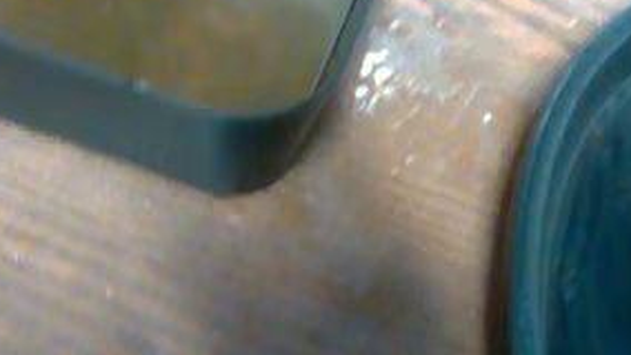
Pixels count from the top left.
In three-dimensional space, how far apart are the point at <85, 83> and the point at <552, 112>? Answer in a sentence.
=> The Euclidean distance from the point at <85, 83> to the point at <552, 112> measures 4.8in.
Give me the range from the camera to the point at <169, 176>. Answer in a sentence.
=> Looking through the camera, the point at <169, 176> is about 7.4in away.
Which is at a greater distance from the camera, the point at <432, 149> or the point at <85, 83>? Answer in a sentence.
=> Ranking the point at <432, 149> and the point at <85, 83> by depth, the farther comes out as the point at <432, 149>.
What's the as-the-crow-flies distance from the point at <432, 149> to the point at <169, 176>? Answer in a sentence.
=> Measured in 3D, the distance from the point at <432, 149> to the point at <169, 176> is 2.9in.
